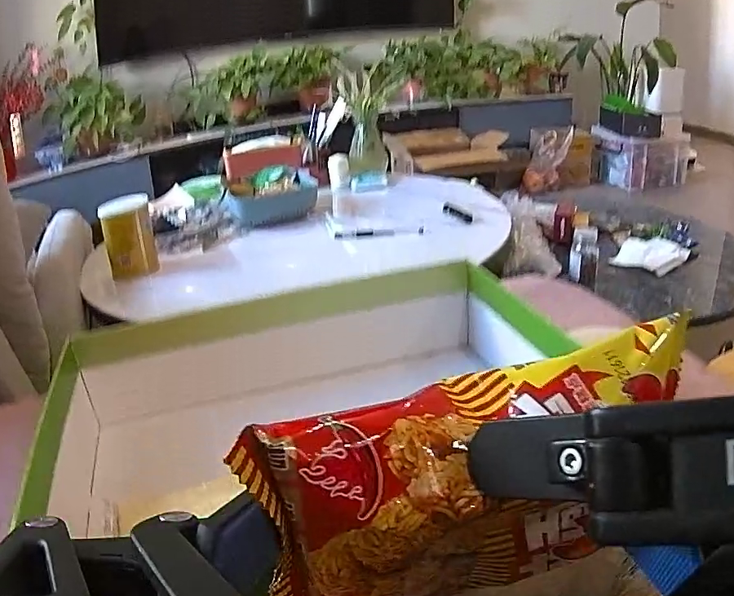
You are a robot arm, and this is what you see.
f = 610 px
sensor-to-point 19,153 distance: 1.9 m.
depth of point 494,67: 2.5 m.
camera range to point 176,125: 2.2 m.
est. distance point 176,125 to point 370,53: 0.9 m.
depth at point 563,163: 2.5 m.
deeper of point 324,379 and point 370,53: Point 370,53.
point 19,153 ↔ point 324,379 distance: 2.0 m.
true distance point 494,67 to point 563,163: 0.5 m.
